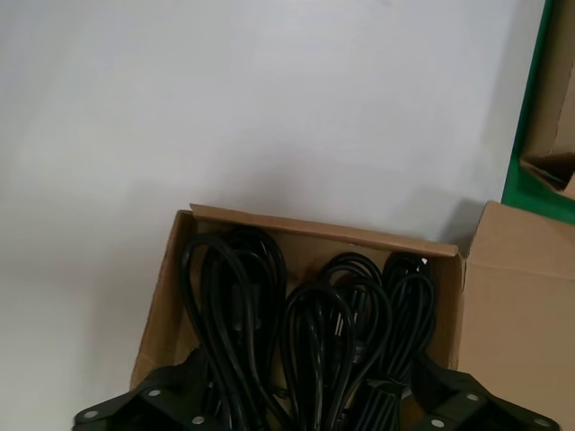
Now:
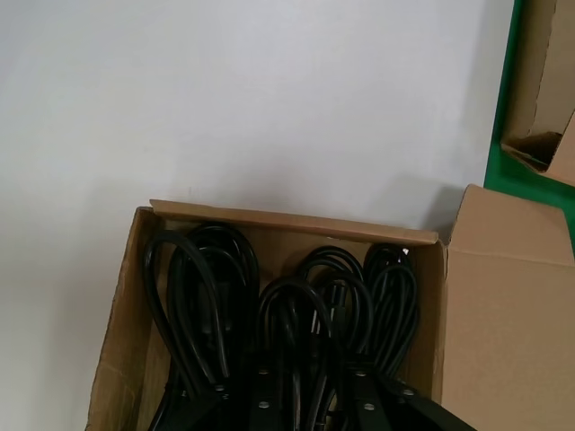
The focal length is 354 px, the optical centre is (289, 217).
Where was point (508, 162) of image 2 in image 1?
[526, 178]
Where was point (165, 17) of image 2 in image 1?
[206, 28]
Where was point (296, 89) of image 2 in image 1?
[326, 101]
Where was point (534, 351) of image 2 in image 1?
[543, 362]
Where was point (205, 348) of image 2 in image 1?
[234, 344]
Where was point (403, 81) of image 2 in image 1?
[429, 96]
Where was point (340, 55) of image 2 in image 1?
[369, 69]
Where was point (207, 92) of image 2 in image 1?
[242, 101]
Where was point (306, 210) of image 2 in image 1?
[331, 217]
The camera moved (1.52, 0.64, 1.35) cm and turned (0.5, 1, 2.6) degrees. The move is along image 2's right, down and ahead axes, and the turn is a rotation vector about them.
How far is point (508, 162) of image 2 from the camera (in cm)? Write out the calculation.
Match in image 1: (526, 178)
Lens distortion: small
Corrected for the turn = (526, 178) rotated by (-0.5, -1, -2.6) degrees = (515, 171)
Shift in y = 171 − 162 = 9 px, too small to triangulate
Depth by eye ≈ 30.4 cm
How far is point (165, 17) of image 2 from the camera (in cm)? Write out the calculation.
Match in image 1: (206, 28)
Lens distortion: small
Corrected for the turn = (206, 28) rotated by (-0.5, -1, -2.6) degrees = (191, 35)
Shift in x = 191 − 165 = 26 px
Pixels from centre = 191 − 289 = -98 px
Depth = (focal length × move right − pixels from centre × move ahead) ÷ shift = (354 × 1.52 − (-98) × 1.35) ÷ 26 = (538.08 − (-132.3)) ÷ 26 = 670.38 ÷ 26 = 25.8 cm
